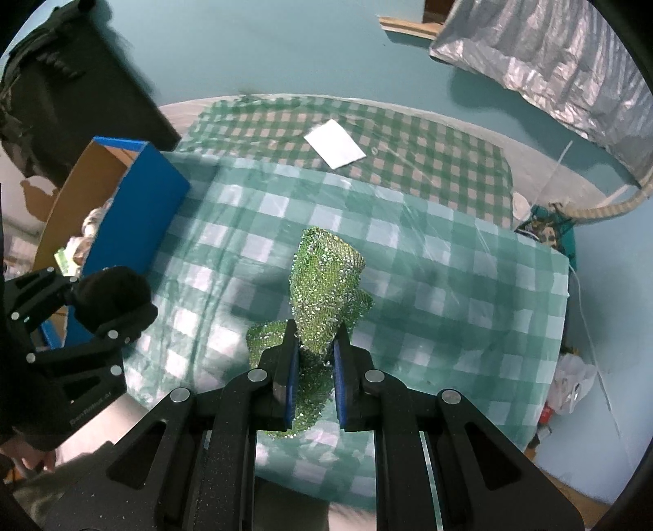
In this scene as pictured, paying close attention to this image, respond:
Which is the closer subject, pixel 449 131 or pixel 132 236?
pixel 132 236

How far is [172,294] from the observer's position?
29.5 cm

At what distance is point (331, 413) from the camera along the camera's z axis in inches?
9.34

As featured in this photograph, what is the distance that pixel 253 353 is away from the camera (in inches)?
5.36

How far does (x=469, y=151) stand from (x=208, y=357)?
87.1 centimetres

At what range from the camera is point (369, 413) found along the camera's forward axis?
2.59 inches

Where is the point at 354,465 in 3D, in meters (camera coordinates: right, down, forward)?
(0.043, 0.226, 0.215)

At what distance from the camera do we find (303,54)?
0.564 meters

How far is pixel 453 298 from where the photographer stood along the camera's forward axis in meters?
0.254

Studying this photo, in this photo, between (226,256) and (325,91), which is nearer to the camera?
(226,256)

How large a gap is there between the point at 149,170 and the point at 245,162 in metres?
0.141

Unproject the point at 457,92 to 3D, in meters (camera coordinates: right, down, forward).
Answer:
(0.423, -0.516, 0.533)

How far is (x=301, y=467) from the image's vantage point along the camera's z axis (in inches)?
8.68

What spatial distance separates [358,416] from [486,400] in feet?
0.875

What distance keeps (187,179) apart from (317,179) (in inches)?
8.18

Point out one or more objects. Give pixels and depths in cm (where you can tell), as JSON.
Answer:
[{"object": "green glittery scrubber cloth", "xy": [324, 286], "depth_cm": 10.0}, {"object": "green-and-white checked cover", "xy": [448, 286], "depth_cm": 25.9}, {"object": "silver sheet", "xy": [551, 61]}]

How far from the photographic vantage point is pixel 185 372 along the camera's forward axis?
0.265 meters
